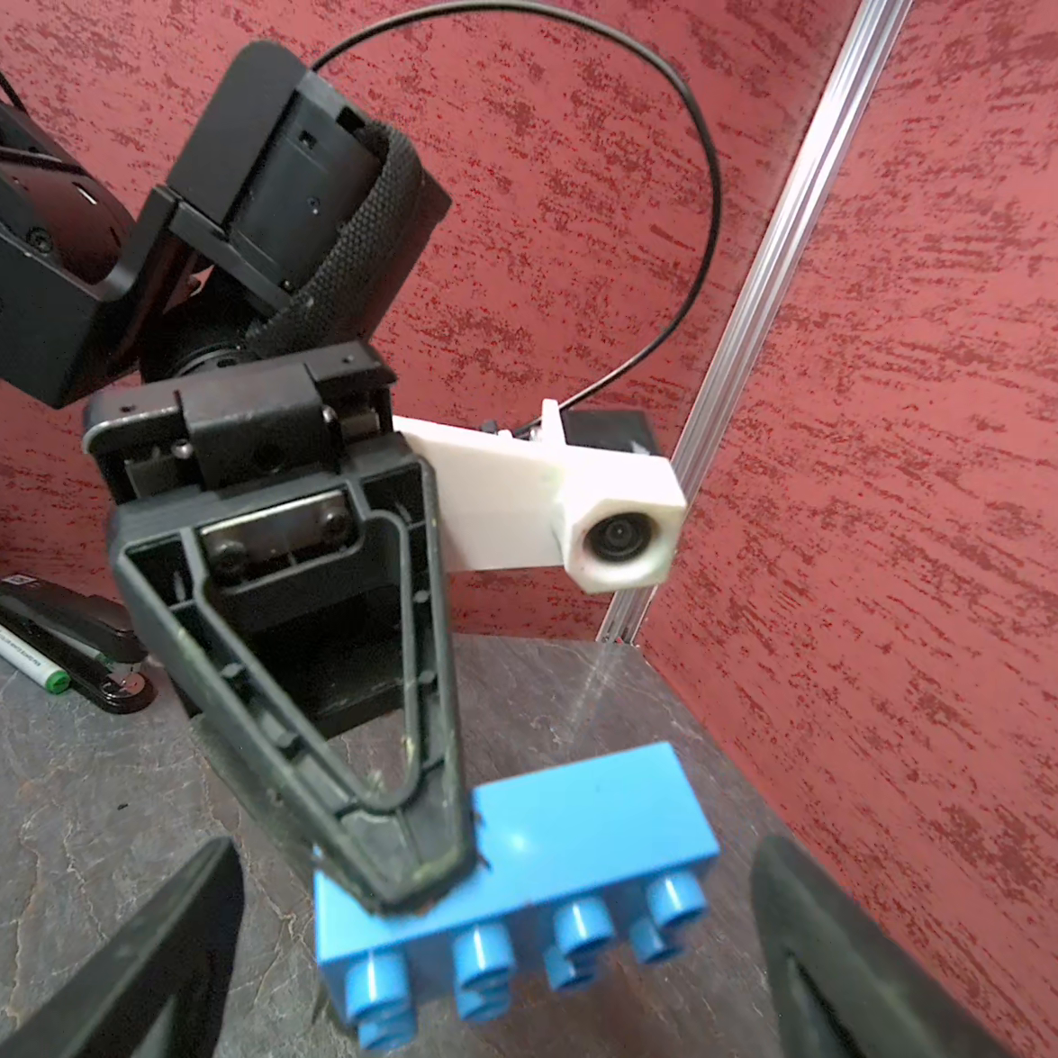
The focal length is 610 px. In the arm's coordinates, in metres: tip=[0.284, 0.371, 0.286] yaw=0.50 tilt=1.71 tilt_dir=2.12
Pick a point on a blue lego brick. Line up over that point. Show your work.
Blue lego brick: pixel (594, 835)
Where the gripper would land: (501, 874)
Error right in the image: about 0.013 m
Error up in the image: about 0.003 m
Image right, in the arm's axes = (cos(yaw), sin(yaw)) = (cos(0.50), sin(0.50)) = (0.878, 0.479)
Image up, in the arm's axes = (-sin(yaw), cos(yaw)) = (-0.479, 0.878)
Move = error right * image right + error up * image up = 0.013 * (0.878, 0.479) + 0.003 * (-0.479, 0.878) = (0.010, 0.009) m
Target = tip + move = (0.284, 0.371) + (0.010, 0.009) = (0.294, 0.380) m
Distance to move = sqrt(0.010^2 + 0.009^2) = 0.013 m
Lined up before the move (within 0.02 m)? 0.013 < 0.02, so yes
